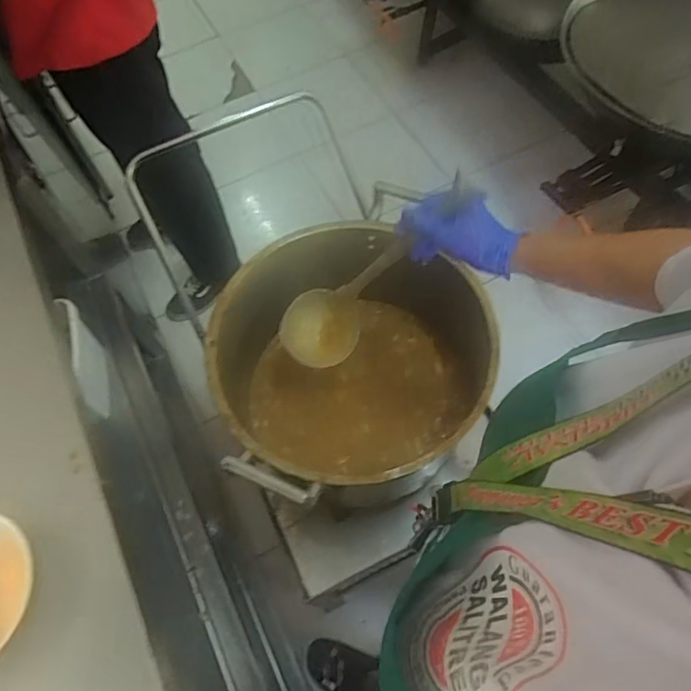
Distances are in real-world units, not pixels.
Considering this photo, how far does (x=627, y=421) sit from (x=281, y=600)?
1.190 m

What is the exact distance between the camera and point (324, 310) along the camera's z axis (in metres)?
0.877

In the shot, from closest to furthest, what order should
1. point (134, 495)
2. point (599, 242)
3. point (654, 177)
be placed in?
point (599, 242), point (134, 495), point (654, 177)

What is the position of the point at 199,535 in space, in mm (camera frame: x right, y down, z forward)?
(-242, 314, 924)

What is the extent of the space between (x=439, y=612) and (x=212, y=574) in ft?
2.366

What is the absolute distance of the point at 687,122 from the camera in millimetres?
1132

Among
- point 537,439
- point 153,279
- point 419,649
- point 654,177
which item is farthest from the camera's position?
point 153,279

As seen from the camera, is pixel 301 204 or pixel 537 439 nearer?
pixel 537 439

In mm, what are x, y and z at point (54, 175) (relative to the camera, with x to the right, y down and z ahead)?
(-855, -501, 1637)

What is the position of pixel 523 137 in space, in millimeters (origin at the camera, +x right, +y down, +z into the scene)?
(563, -658, 1764)

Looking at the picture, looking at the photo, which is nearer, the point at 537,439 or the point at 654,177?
the point at 537,439

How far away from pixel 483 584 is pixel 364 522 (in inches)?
30.43

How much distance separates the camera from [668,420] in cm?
23.1

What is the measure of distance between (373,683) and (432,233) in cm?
104.8

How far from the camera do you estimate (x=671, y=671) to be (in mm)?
170

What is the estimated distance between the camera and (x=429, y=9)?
1812 mm

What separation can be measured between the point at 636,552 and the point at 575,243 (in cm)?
40.6

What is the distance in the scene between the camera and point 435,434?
36.33 inches

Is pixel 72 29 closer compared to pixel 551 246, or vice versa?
pixel 551 246

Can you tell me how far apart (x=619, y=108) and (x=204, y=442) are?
1.243 meters

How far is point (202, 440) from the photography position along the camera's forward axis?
147.9 centimetres

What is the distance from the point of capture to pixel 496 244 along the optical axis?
586 millimetres

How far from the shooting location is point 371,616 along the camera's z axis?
133.5cm
